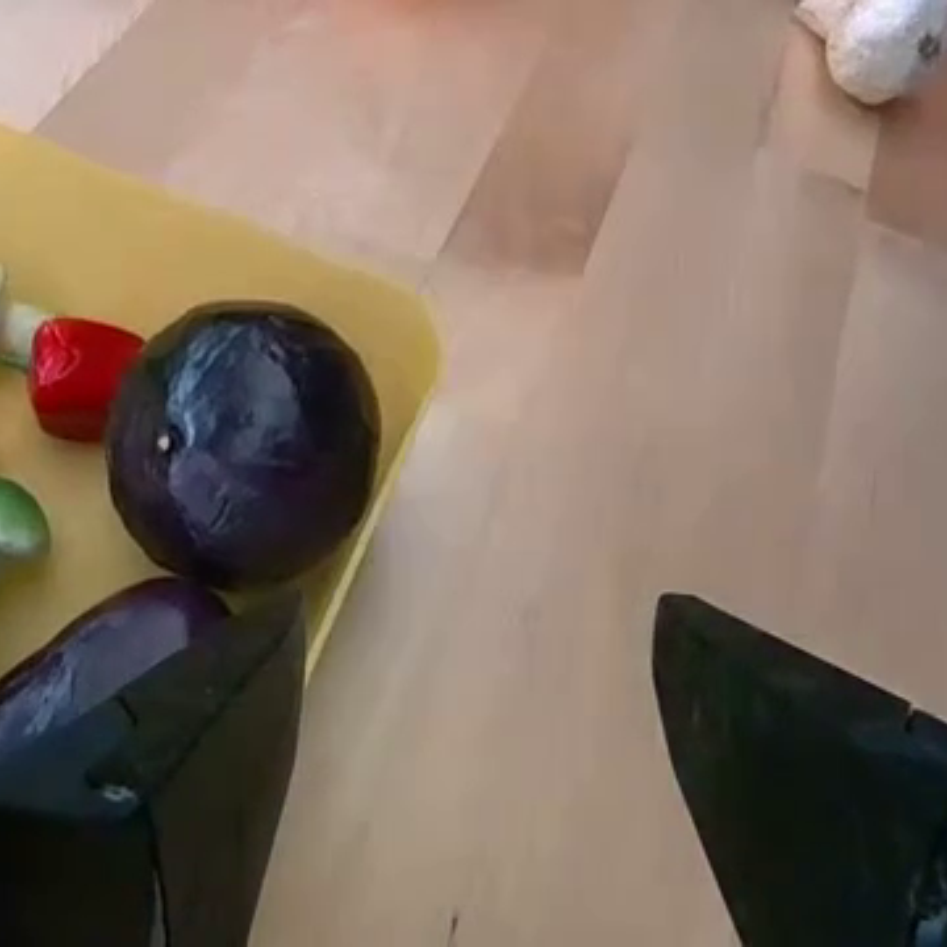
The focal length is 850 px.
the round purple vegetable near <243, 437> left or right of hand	Left.
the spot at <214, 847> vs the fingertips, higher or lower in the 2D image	Lower.
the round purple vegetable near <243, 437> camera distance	18 cm.
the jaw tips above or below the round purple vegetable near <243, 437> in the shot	Below.
